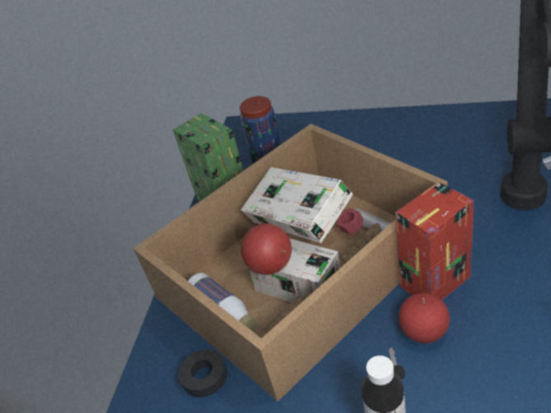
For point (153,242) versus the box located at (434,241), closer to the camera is the box located at (434,241).
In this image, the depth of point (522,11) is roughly 87 centimeters.
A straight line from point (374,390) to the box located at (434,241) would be 23 centimeters long.
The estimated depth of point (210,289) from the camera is 94 centimeters.
